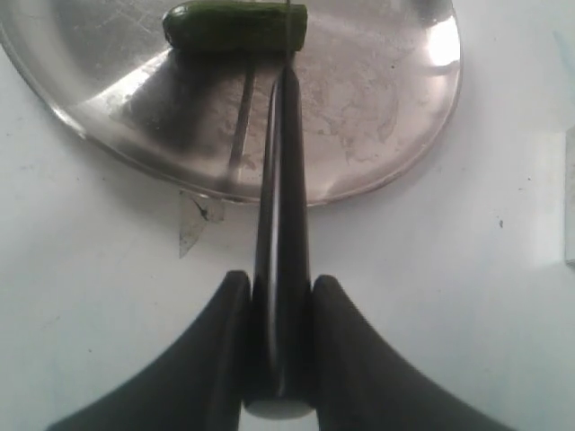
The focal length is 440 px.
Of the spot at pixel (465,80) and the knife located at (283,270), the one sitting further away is the spot at pixel (465,80).
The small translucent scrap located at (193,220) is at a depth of 20.5 centimetres.
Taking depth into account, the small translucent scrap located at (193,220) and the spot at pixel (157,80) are 7.3 centimetres apart.
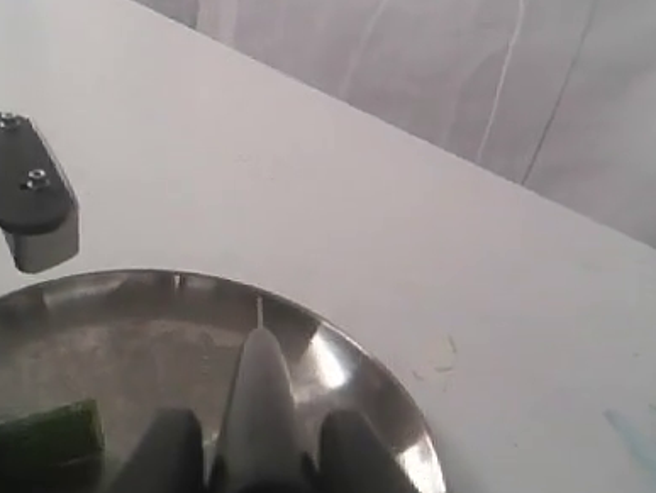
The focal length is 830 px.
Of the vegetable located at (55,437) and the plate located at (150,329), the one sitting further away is the plate.
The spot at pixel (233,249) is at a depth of 52.3 centimetres.
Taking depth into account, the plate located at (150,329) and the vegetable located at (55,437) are 9.9 centimetres apart.
